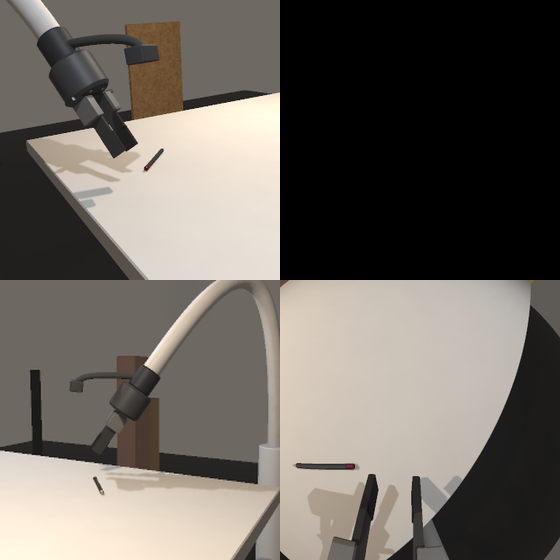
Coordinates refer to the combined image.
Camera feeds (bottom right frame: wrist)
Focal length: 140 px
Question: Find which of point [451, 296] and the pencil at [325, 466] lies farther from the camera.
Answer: point [451, 296]

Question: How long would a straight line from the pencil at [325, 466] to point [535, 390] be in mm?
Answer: 2103

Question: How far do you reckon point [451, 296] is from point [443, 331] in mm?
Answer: 143

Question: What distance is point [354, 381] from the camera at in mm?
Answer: 185

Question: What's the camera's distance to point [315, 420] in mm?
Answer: 169

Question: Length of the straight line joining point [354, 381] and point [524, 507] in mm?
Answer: 2044

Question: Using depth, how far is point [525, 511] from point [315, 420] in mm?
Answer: 2157

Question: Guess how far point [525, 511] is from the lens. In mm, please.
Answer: 1165

